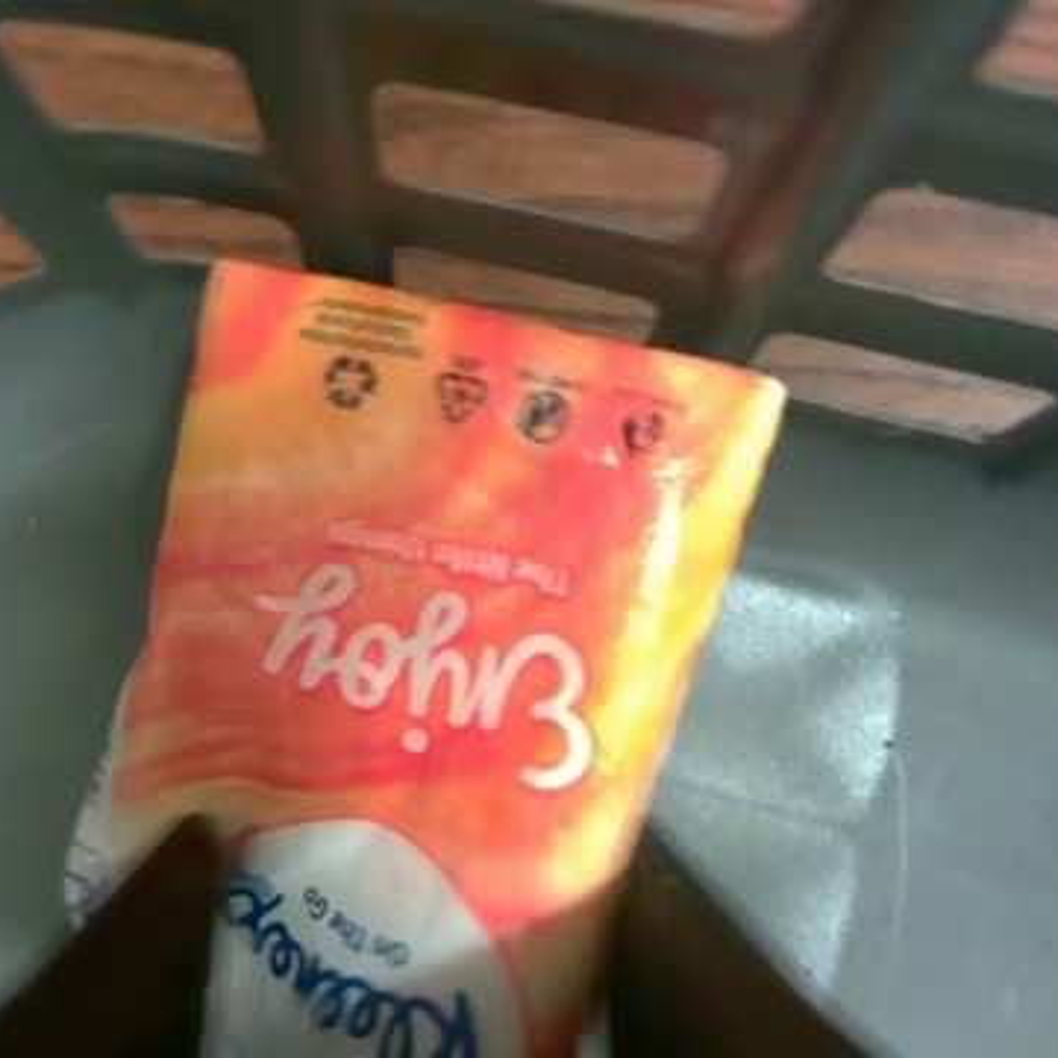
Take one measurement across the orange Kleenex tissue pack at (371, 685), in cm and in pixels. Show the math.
Actual size ≈ 4.4 cm
Edges: (151, 631), (661, 757)
Apparent size = √((661 − 151)² + (757 − 631)²) = 525 px
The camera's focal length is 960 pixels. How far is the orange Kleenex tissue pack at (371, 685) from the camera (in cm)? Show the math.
Distance = focal length × actual size ÷ apparent size = 960 × 4.4 ÷ 525 = 8.0 cm
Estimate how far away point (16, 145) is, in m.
0.082
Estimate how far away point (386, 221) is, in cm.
8.5
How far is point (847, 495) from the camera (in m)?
0.109
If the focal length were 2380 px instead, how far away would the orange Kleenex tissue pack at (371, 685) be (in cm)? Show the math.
Distance = focal length × actual size ÷ apparent size = 2380 × 4.4 ÷ 525 = 19.9 cm
